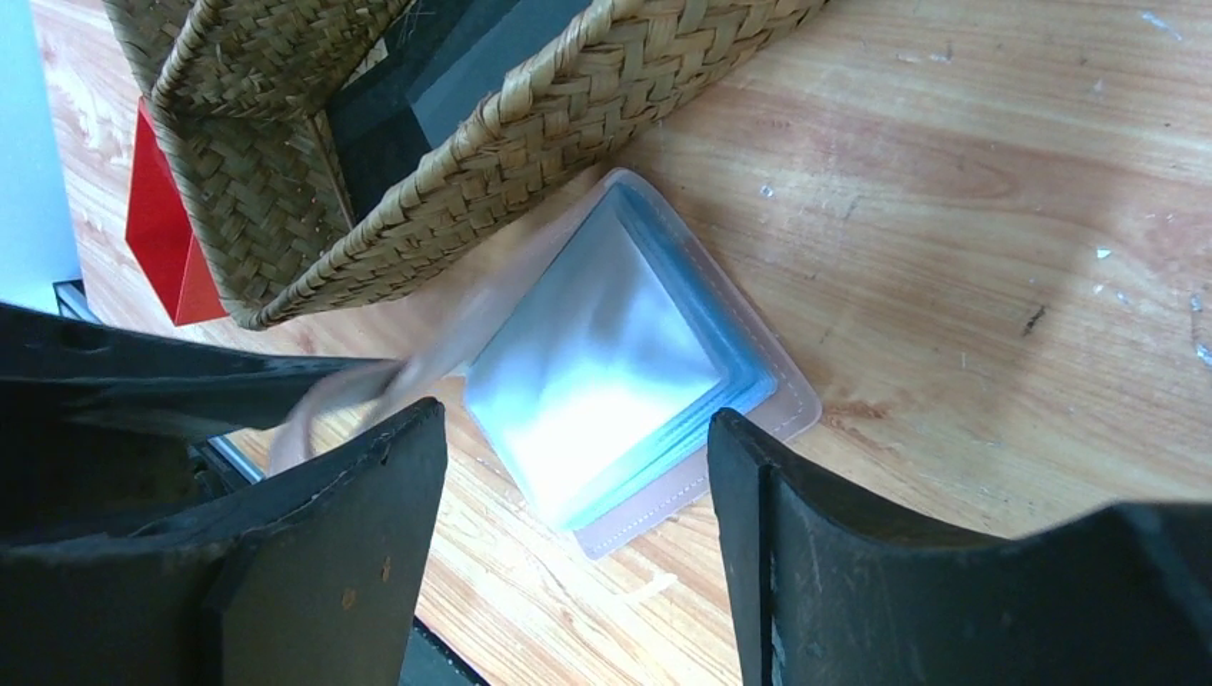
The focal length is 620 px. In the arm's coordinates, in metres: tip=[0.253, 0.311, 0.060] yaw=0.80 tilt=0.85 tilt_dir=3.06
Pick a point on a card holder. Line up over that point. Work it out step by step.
Card holder: pixel (603, 342)
Going straight down, the gripper lands at: (642, 380)
Gap right in the image ~ -0.015 m
Gap up in the image ~ 0.008 m
Image right, in the arm's axes = (cos(yaw), sin(yaw)) = (cos(0.80), sin(0.80)) = (0.697, 0.717)
Image up, in the arm's axes = (-sin(yaw), cos(yaw)) = (-0.717, 0.697)
Move = gap right * image right + gap up * image up = -0.015 * (0.697, 0.717) + 0.008 * (-0.717, 0.697) = (-0.016, -0.005) m
Goal = tip + move = (0.253, 0.311) + (-0.016, -0.005) = (0.237, 0.306) m
Length of the move = sqrt((-0.016)**2 + (-0.005)**2) = 0.017 m
Lined up to begin with (within 0.02 m)? 0.017 < 0.02, so yes
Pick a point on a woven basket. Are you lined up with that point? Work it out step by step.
Woven basket: pixel (242, 63)
Going straight down, the gripper lands at: (642, 380)
Gap right in the image ~ -0.138 m
Gap up in the image ~ 0.093 m
Image right, in the arm's axes = (cos(yaw), sin(yaw)) = (cos(0.80), sin(0.80)) = (0.697, 0.717)
Image up, in the arm's axes = (-sin(yaw), cos(yaw)) = (-0.717, 0.697)
Move = gap right * image right + gap up * image up = -0.138 * (0.697, 0.717) + 0.093 * (-0.717, 0.697) = (-0.163, -0.034) m
Goal = tip + move = (0.253, 0.311) + (-0.163, -0.034) = (0.090, 0.277) m
Length of the move = sqrt((-0.163)**2 + (-0.034)**2) = 0.167 m
Lined up (within 0.02 m)? 0.167 >= 0.02, so no
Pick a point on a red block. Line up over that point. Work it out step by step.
Red block: pixel (162, 242)
Going straight down, the gripper lands at: (642, 380)
Gap right in the image ~ -0.307 m
Gap up in the image ~ 0.024 m
Image right, in the arm's axes = (cos(yaw), sin(yaw)) = (cos(0.80), sin(0.80)) = (0.697, 0.717)
Image up, in the arm's axes = (-sin(yaw), cos(yaw)) = (-0.717, 0.697)
Move = gap right * image right + gap up * image up = -0.307 * (0.697, 0.717) + 0.024 * (-0.717, 0.697) = (-0.231, -0.203) m
Goal = tip + move = (0.253, 0.311) + (-0.231, -0.203) = (0.022, 0.108) m
Length of the move = sqrt((-0.231)**2 + (-0.203)**2) = 0.308 m
Lined up to begin with (within 0.02 m)? 0.308 >= 0.02, so no
